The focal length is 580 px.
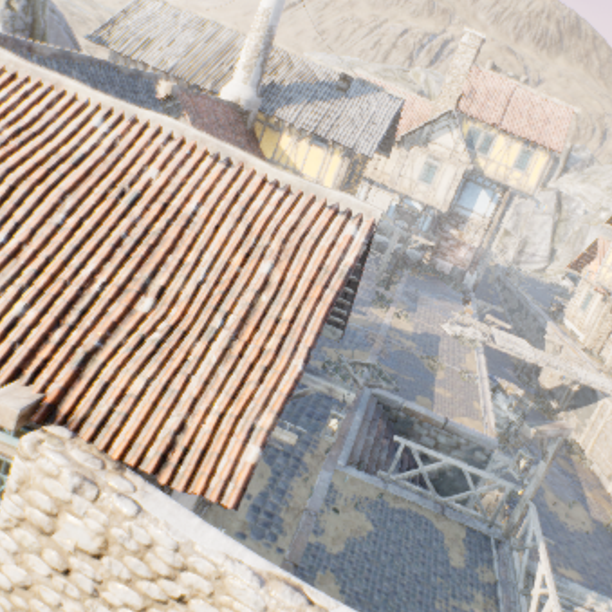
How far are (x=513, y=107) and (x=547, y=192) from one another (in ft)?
127

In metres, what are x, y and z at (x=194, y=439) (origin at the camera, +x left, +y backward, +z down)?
(1.17, -6.66, 1.44)

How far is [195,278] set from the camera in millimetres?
7536

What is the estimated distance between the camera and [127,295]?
7369mm

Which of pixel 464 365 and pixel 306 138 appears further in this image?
pixel 306 138

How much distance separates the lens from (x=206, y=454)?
21.7ft

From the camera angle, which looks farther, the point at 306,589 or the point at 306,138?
the point at 306,138

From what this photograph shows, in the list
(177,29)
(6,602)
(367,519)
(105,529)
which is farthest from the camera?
(177,29)

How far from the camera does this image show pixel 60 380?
686cm

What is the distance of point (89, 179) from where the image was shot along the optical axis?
8.15 meters

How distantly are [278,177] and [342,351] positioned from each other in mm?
11598

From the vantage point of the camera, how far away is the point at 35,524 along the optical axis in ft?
20.9

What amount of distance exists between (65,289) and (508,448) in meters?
21.7

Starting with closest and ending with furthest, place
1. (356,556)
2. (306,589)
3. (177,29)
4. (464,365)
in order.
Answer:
(306,589) < (356,556) < (464,365) < (177,29)

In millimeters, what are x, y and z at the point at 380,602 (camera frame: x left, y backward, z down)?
(-1297, -9850, 4924)

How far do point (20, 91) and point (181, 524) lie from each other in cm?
656

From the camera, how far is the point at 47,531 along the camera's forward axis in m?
6.31

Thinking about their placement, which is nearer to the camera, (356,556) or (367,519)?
(356,556)

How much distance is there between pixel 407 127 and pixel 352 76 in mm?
9896

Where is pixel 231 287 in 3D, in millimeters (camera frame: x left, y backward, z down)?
(887, -7530, -249)

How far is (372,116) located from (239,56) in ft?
22.3

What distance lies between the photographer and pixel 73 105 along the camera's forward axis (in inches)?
343

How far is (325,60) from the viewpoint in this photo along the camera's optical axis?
233 ft
